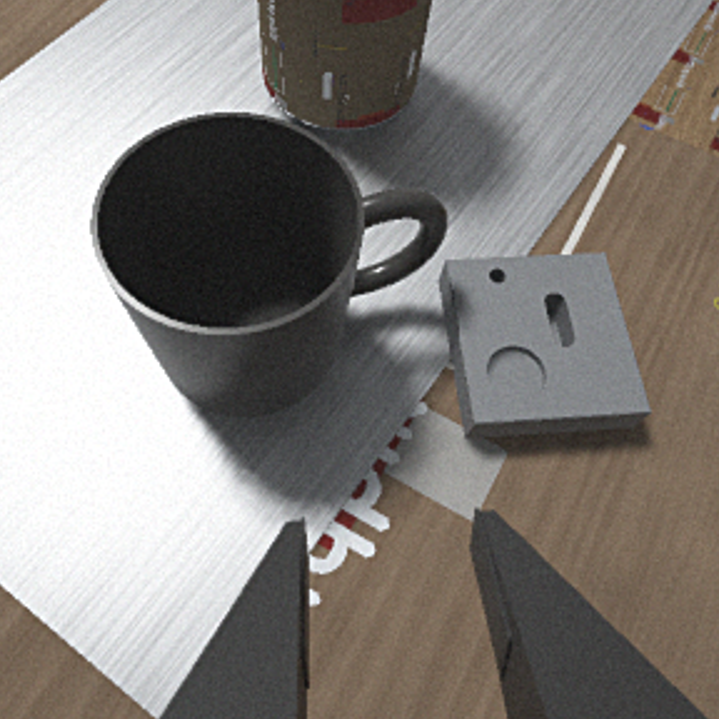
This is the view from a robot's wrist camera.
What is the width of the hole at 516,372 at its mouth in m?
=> 0.022 metres
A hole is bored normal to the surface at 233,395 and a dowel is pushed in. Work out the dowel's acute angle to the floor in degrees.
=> 4 deg
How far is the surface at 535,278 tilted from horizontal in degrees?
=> 0 deg
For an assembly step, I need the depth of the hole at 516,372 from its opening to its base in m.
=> 0.004 metres
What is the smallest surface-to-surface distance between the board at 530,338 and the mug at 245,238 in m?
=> 0.014 metres
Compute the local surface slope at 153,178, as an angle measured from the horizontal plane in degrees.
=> 87 deg
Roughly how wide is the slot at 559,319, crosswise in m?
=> 0.009 metres
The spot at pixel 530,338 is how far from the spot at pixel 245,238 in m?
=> 0.118 metres
